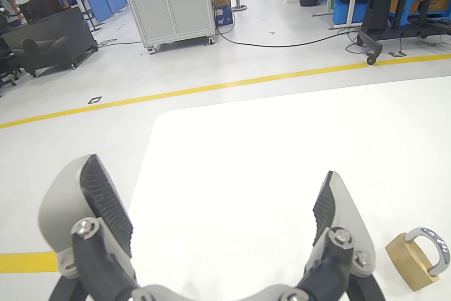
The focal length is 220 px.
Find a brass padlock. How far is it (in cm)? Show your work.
Location: (412, 258)
Edge pixels: (407, 232), (436, 281)
Size in the image = √((436 - 407)² + (281 - 232)²) = 57 px
Actual size ≈ 4.8 cm
Depth = focal length × actual size / size in the image = 220 × 4.8 / 57 = 18.5 cm
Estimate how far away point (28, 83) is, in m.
3.31
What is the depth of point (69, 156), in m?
1.74
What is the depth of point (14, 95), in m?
3.06
